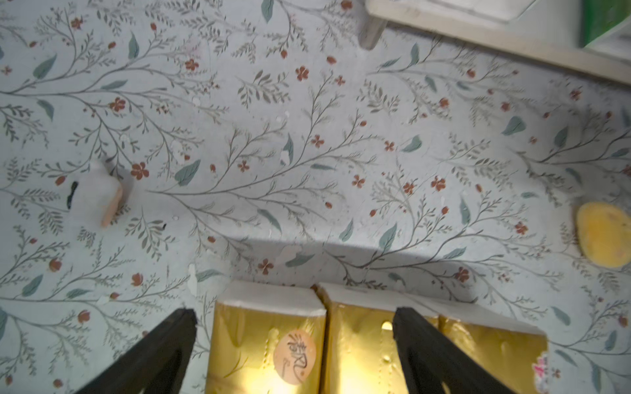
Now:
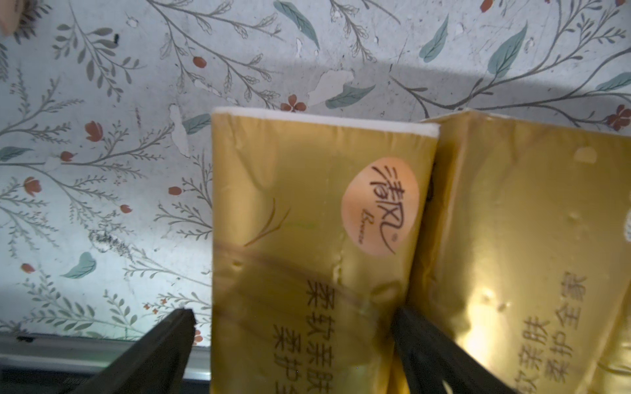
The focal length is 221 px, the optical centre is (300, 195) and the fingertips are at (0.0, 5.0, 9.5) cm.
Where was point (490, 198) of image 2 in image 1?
[345, 348]
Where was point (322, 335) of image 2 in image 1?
out of view
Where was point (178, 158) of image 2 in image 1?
[189, 297]
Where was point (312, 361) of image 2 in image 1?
out of view
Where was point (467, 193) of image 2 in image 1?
[335, 345]
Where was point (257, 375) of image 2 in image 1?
out of view
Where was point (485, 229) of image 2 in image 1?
[344, 366]
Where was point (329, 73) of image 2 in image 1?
[287, 247]
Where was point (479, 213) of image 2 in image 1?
[341, 357]
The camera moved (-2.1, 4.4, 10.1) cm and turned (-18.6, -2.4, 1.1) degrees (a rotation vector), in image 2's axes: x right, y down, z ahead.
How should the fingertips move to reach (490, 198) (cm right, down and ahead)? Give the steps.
Same point in image 1: (345, 348)
Lens distortion: small
Without the rotation = (345, 348) rotated by (18.6, 2.4, -1.1) degrees = (349, 259)
Disparity in x = 349 − 490 = -141 px
Pixels from centre = 349 − 300 = 49 px
Depth = (focal length × move right − pixels from centre × move ahead) ÷ disparity = (221 × (-2.1) − 49 × 10.1) ÷ (-141) = (-464.1 − 494.9) ÷ (-141) = -959 ÷ (-141) = 6.8 cm
Right of the camera = (x − centre x) × depth ÷ focal length = (490 − 300) × 6.8 ÷ 221 = 5.8 cm
Down from the camera = (y − centre y) × depth ÷ focal length = (198 − 195) × 6.8 ÷ 221 = 0.1 cm
Offset = (right, down, depth) − fingertips = (5.8, 0.1, 6.8) − (0.0, 5.0, 9.5) = (5.8, -4.9, -2.7) cm
Between the fingers? no
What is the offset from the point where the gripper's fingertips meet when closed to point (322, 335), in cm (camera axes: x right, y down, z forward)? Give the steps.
Same point in image 1: out of view, so can't triangulate
Depth ≈ 8.2 cm
Right of the camera ≈ 0.8 cm
Down from the camera ≈ 4.9 cm
Offset = (right, down, depth) − fingertips = (0.8, 4.9, 8.2) − (0.0, 5.0, 9.5) = (0.8, -0.1, -1.3) cm
Between the fingers? yes
